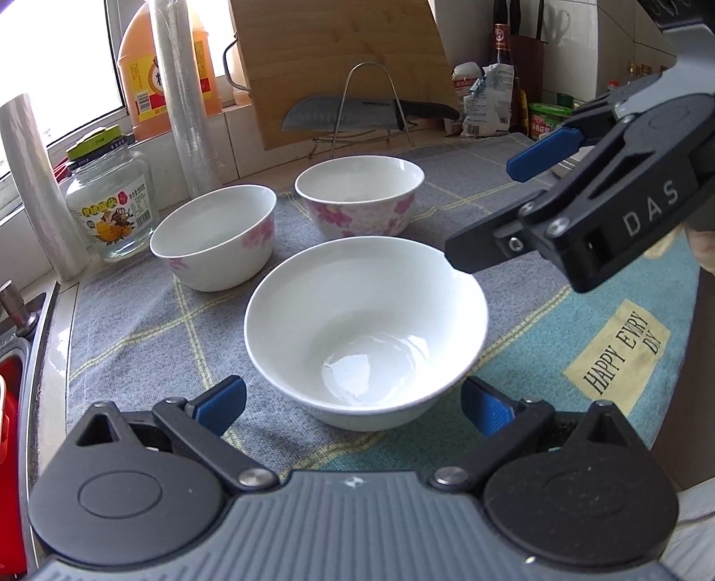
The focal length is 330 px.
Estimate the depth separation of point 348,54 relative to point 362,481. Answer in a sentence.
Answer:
How much farther point 348,54 is than point 362,481 from the camera: 32.3cm.
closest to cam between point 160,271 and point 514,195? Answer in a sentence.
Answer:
Of point 160,271 and point 514,195, the camera is closer to point 160,271.
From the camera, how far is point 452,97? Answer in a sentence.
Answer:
Point 452,97 appears at a camera distance of 48.9cm.
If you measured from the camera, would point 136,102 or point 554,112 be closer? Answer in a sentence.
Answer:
Between point 136,102 and point 554,112, the one more in the foreground is point 136,102.
